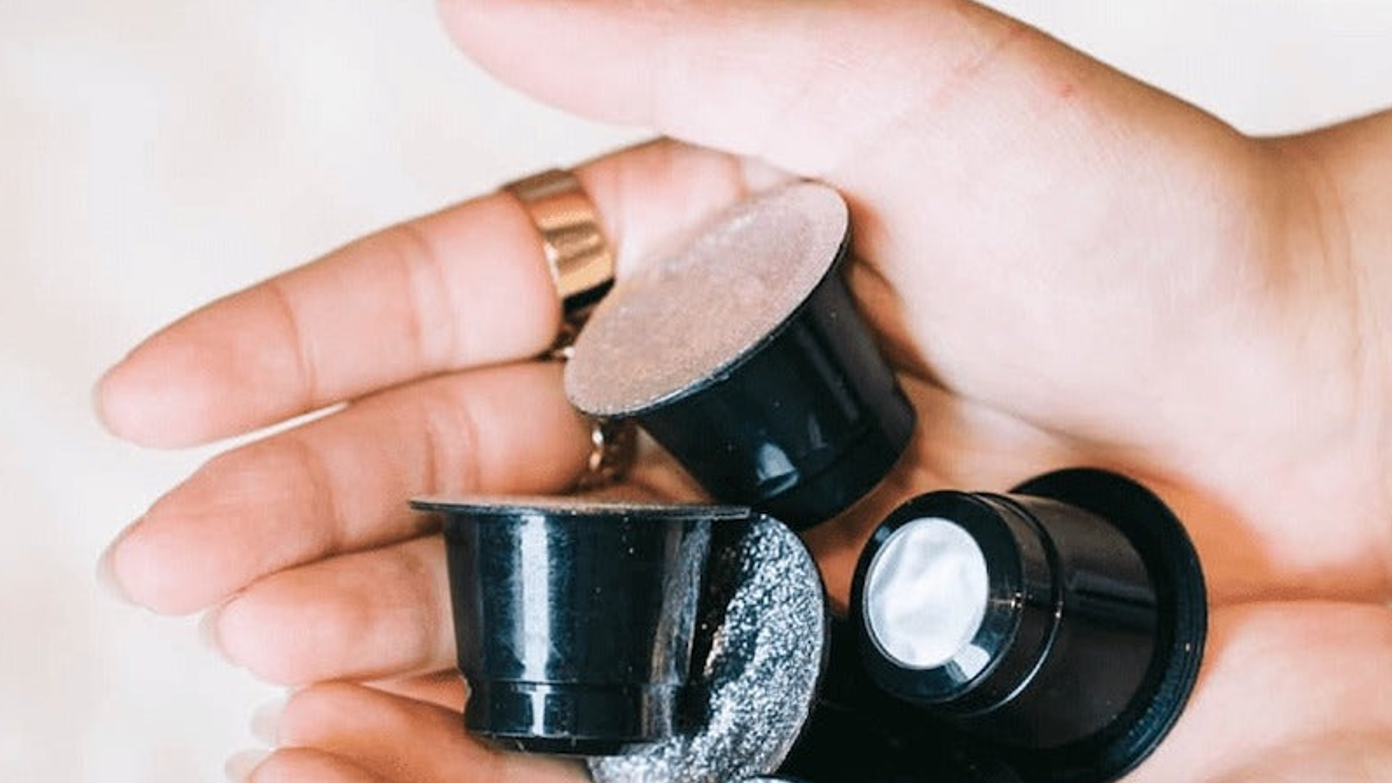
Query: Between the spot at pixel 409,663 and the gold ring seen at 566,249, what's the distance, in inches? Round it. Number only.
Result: 2
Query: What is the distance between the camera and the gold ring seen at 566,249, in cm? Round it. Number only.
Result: 39
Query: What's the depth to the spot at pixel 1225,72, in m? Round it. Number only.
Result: 0.49
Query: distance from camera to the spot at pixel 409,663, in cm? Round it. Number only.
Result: 37
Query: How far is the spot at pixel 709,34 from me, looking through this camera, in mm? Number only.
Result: 369
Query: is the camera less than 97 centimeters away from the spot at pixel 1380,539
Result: Yes
